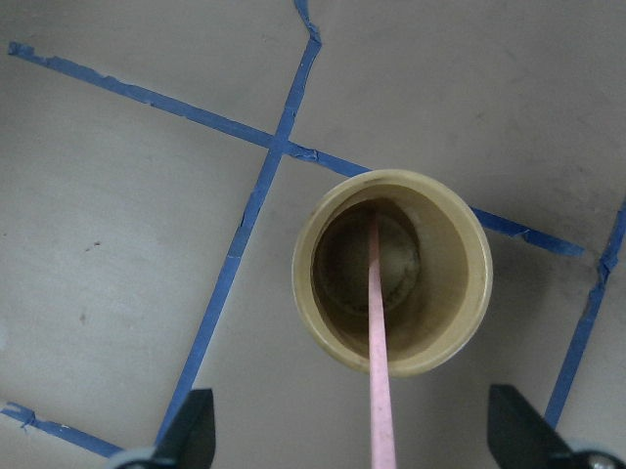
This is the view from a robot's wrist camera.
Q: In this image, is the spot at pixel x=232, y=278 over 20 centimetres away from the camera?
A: yes
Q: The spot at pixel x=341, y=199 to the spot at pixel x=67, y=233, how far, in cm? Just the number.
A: 22.2
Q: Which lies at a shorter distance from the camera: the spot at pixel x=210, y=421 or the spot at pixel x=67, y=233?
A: spot at pixel x=210, y=421
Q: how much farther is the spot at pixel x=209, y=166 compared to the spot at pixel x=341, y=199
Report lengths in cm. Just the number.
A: 12.1
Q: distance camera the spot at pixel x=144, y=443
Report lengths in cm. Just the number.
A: 30.8
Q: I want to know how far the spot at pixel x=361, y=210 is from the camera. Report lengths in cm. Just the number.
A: 29.7
